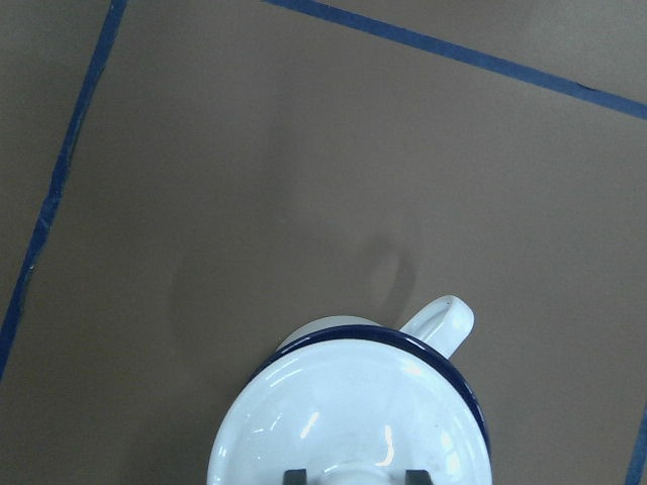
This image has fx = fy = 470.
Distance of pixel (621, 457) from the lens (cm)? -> 29.4
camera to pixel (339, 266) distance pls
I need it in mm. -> 296
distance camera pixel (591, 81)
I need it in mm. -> 301
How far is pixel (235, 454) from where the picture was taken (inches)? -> 7.0
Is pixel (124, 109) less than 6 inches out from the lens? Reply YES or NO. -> NO
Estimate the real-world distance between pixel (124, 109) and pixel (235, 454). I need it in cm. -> 22.5
